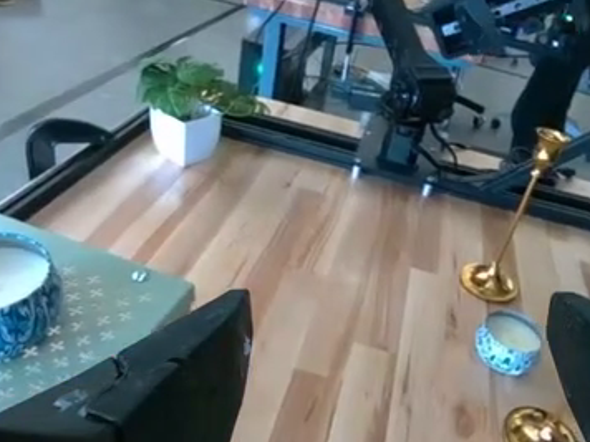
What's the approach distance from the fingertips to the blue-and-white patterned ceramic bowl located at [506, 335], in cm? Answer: 35.8
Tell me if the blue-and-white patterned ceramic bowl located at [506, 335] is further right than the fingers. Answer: Yes
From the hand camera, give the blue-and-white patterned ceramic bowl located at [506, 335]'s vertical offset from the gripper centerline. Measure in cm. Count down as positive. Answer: 21.4
